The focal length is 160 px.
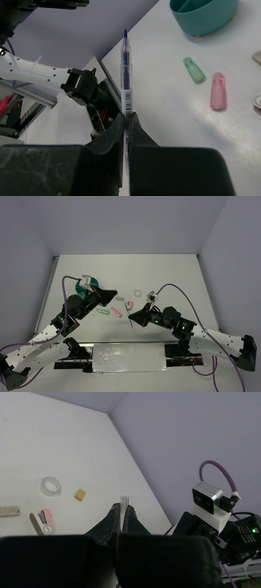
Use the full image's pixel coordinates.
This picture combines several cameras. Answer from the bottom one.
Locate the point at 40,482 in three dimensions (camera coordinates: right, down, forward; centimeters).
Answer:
(-24.2, -2.5, 42.9)

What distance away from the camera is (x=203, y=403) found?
0.650m

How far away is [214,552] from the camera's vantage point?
0.106ft

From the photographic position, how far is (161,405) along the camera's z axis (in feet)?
2.449

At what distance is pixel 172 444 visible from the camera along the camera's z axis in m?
0.753

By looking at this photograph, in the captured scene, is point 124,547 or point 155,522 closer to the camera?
point 124,547

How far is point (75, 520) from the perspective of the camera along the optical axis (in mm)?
447

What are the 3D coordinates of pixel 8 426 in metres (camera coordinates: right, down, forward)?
(-0.338, -0.180, 0.439)

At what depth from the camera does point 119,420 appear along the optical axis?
0.887m

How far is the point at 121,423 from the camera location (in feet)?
2.902

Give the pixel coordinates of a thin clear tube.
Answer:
(124, 500)

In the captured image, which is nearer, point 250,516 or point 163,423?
point 250,516

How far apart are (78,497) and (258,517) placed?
0.431 m

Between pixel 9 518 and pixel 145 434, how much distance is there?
2.236 ft

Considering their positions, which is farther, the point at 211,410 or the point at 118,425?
the point at 118,425

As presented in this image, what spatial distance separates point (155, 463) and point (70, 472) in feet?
1.469

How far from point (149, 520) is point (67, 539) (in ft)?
2.216

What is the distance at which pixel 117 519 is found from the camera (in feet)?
0.350
